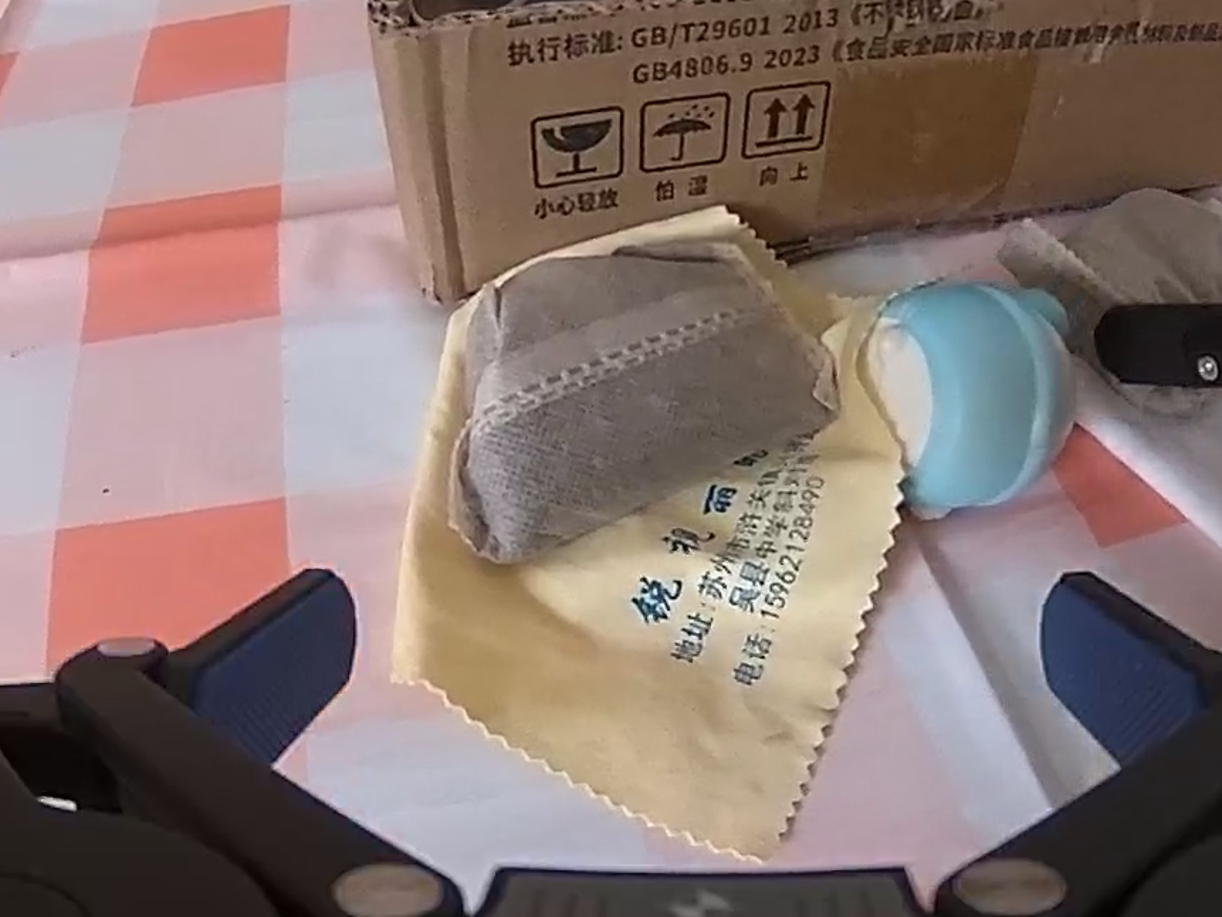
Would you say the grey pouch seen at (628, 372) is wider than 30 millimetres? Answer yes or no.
Yes

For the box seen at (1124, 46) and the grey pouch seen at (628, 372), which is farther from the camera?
box

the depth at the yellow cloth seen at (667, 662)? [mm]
193

